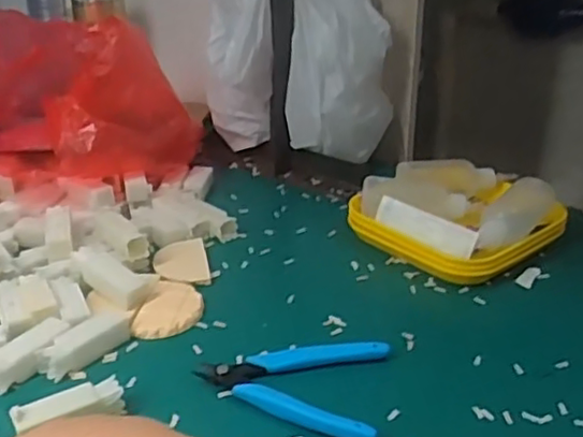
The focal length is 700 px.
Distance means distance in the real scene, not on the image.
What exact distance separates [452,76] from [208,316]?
27.69 inches

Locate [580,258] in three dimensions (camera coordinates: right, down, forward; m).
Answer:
(0.232, 0.032, 0.567)

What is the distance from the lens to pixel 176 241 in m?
0.595

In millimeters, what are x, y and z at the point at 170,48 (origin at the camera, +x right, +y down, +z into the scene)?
(-161, -224, 925)

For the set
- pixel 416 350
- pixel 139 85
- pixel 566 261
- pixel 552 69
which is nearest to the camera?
pixel 416 350

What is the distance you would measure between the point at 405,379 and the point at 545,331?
12.0cm

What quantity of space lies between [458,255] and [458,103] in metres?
0.593

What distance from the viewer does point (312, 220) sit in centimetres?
64.3

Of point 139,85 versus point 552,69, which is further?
point 552,69

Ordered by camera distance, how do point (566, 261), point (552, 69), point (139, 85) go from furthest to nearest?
point (552, 69) > point (139, 85) > point (566, 261)

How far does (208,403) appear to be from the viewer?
423mm

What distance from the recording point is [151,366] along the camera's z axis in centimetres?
45.5

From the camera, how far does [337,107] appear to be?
2.228 ft

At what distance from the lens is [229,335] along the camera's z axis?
0.487 meters

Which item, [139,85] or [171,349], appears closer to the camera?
[171,349]

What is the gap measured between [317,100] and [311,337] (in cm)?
27.9

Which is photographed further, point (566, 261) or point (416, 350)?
point (566, 261)

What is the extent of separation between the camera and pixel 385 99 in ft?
2.401

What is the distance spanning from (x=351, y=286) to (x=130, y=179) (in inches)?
9.38

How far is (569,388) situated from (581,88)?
2.225 feet

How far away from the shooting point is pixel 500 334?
48.6cm

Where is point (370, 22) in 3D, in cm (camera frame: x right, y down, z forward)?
(7.7, -19.0, 67.9)

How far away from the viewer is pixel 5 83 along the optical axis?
732 millimetres
